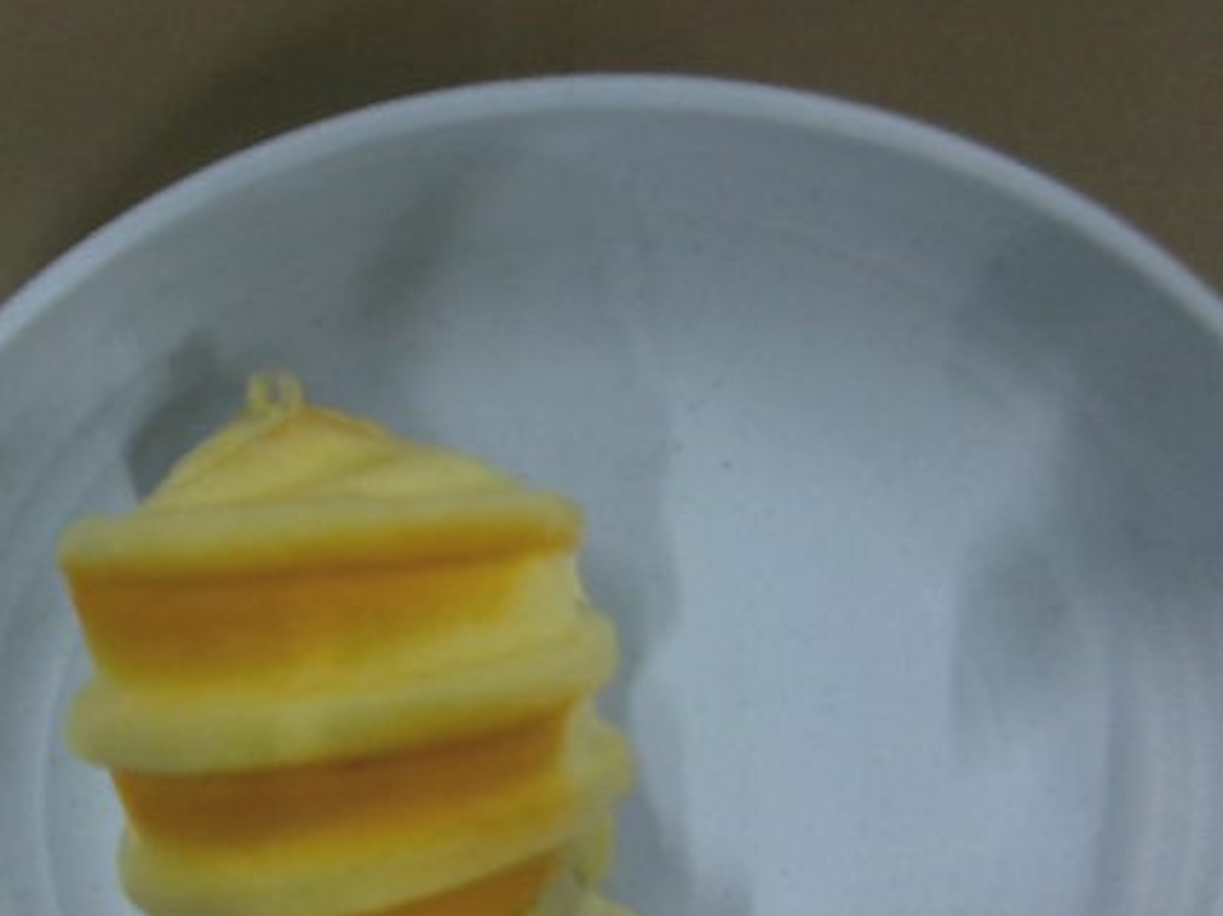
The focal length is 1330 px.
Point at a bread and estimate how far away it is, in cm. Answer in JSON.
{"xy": [357, 750], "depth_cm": 12.7}
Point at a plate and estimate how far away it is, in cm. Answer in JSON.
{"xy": [874, 521], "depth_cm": 16.9}
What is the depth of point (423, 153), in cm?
14.2
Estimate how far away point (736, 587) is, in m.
0.172
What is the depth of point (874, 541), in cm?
17.0
